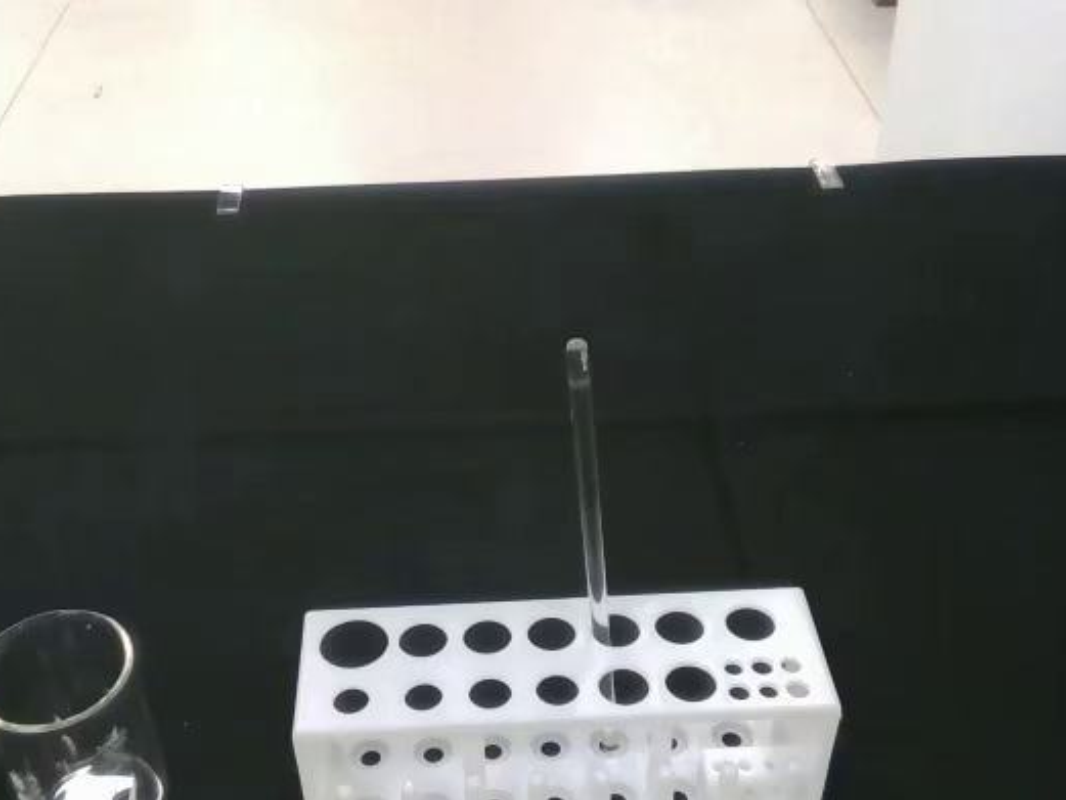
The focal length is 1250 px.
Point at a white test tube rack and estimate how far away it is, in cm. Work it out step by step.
Pixel: (567, 756)
Opposite edges: (296, 766), (836, 735)
Size in the image = sqrt((836 - 296)**2 + (766 - 735)**2) = 541 px
Real size ~ 22.8 cm
Distance from the camera = focal length * real size / size in the image = 1250 * 22.8 / 541 = 52.7 cm
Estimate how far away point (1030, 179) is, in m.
1.056
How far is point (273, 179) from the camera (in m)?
2.315
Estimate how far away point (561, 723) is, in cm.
51.8
